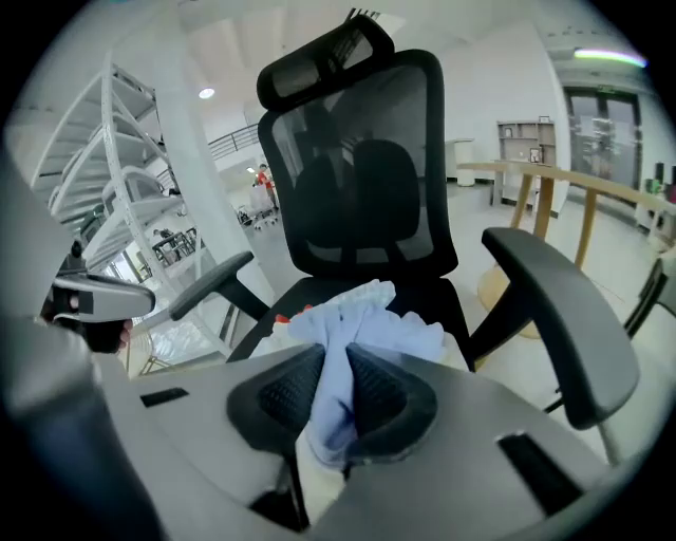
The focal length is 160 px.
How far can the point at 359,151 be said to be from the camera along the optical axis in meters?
0.301

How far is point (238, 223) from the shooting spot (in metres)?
1.073

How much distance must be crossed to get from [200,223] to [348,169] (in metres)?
1.050

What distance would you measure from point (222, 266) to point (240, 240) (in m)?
0.857

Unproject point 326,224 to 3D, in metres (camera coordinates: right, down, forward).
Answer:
(-0.036, -0.114, 0.410)

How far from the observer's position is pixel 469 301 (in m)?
0.735

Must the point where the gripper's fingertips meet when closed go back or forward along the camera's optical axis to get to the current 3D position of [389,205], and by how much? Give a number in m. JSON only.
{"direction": "forward", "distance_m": 0.221}

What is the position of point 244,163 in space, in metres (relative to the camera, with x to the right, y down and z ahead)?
(-3.322, -3.609, 4.433)

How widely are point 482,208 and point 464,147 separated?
0.989 meters

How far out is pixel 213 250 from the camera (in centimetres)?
92.1

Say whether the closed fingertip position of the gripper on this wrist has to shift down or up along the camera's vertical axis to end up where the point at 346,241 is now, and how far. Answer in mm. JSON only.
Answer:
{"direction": "up", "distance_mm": 121}

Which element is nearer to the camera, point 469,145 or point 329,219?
point 329,219

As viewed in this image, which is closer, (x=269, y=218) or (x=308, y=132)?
(x=308, y=132)

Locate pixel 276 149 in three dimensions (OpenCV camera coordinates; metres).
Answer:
(-0.181, -0.333, 0.370)

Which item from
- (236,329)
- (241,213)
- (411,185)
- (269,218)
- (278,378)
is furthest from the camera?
(241,213)

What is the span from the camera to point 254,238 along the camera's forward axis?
278.4 centimetres

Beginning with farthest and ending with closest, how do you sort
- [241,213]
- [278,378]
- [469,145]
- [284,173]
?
[241,213], [469,145], [284,173], [278,378]

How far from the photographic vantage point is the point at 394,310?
0.322 metres

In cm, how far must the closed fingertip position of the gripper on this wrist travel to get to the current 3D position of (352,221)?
32.3

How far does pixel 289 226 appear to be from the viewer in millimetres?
450

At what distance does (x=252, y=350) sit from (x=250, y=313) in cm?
11.7

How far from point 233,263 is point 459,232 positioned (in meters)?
1.813

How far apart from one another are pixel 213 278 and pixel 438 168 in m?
0.516

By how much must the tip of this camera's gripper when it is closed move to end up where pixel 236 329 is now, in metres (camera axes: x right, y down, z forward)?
(-0.756, 0.397, 0.892)

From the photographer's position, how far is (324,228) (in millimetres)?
418

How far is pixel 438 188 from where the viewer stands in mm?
267
